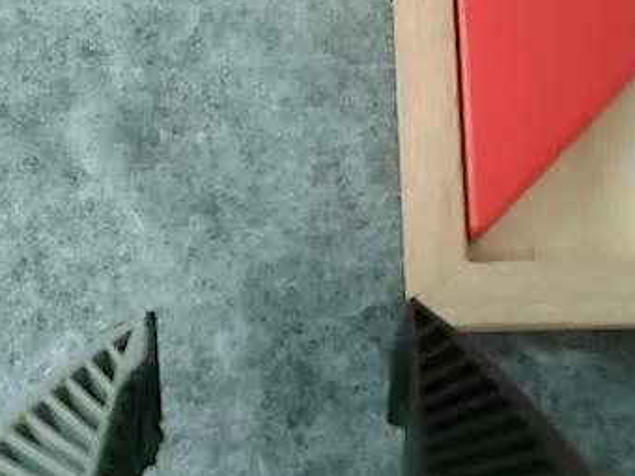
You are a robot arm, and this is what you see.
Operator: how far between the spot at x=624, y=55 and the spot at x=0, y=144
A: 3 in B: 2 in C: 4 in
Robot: C
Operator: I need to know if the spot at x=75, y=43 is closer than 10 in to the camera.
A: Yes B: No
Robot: A
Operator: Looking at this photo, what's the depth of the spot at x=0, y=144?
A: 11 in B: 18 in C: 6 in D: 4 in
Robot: C
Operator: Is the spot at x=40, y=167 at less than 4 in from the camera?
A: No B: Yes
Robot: A
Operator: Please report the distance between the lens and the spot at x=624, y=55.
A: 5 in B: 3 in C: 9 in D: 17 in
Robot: A
